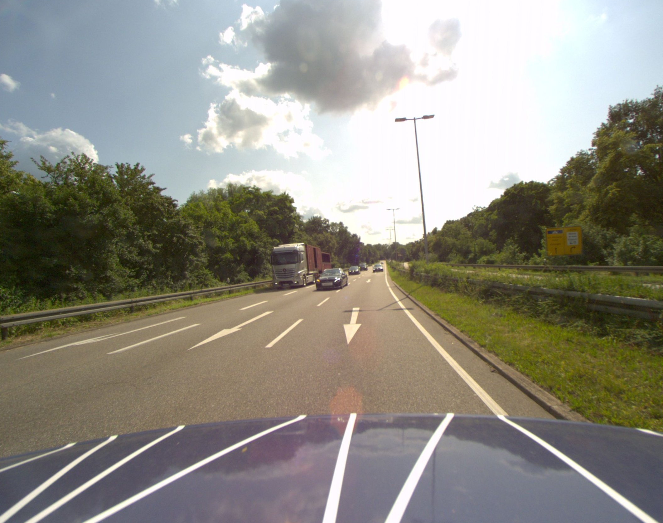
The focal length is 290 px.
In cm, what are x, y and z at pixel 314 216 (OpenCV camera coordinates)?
(-399, -1158, 7627)

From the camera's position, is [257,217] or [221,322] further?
[257,217]

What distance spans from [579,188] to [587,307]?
1487 inches

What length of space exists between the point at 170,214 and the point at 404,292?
1644 centimetres

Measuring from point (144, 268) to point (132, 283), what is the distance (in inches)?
51.1

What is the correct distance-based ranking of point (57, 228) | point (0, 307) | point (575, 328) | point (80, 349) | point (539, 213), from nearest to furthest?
point (575, 328) → point (80, 349) → point (0, 307) → point (57, 228) → point (539, 213)

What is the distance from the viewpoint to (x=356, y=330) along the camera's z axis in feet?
24.3

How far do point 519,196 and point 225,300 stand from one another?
2396 inches

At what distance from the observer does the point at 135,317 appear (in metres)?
12.0

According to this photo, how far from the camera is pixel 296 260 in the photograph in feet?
83.7

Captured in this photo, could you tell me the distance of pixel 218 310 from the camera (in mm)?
13678

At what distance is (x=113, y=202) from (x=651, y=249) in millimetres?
30333

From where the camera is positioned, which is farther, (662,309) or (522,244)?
(522,244)

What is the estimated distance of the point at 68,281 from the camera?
13.2 metres

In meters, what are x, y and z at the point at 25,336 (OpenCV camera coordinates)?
(-9.10, 2.29, 9.31)

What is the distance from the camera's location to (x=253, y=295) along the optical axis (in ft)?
71.4

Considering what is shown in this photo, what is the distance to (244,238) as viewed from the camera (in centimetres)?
2995

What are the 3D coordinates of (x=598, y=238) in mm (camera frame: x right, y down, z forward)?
(21643, -1857, 21557)

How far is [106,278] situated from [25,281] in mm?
2823

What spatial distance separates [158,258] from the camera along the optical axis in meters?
19.4

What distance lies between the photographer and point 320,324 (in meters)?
8.37

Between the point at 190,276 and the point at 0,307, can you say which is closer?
the point at 0,307

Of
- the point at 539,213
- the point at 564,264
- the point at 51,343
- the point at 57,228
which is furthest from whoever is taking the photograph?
the point at 539,213
